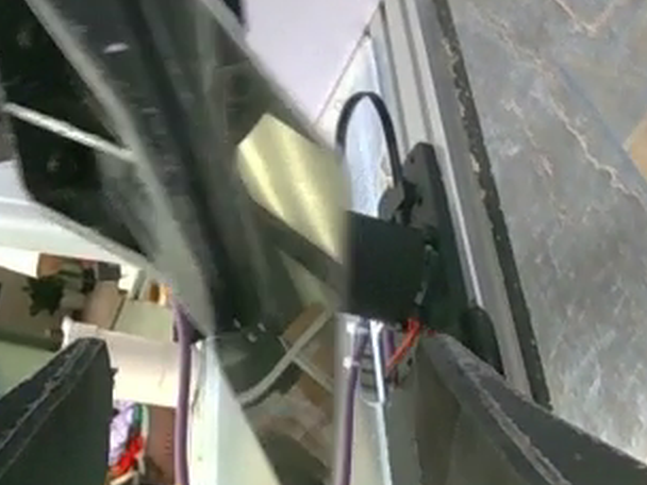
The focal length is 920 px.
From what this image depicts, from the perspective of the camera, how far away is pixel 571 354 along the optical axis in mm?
434

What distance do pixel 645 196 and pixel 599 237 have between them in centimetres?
3.4

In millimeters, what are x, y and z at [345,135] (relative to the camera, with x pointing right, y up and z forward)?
(18, 92, 790)

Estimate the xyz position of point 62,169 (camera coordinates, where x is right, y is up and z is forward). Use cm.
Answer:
(-5.8, 1.6, 20.2)

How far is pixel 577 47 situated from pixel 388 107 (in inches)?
9.49

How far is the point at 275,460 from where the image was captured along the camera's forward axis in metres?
0.157

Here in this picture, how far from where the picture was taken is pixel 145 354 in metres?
1.072

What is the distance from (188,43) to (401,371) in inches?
16.97

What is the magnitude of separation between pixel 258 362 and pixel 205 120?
4.4 cm

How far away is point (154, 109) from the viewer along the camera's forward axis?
0.161 meters

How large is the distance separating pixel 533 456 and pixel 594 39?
1.382 feet

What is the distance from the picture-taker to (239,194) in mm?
158

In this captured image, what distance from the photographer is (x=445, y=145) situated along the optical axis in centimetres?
61.0

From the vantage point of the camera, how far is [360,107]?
30.42 inches

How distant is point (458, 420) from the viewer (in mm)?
118

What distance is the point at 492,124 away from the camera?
1.837ft

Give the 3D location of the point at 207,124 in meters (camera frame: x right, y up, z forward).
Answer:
(-0.021, 0.021, 0.162)

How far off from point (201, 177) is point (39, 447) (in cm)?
6.8
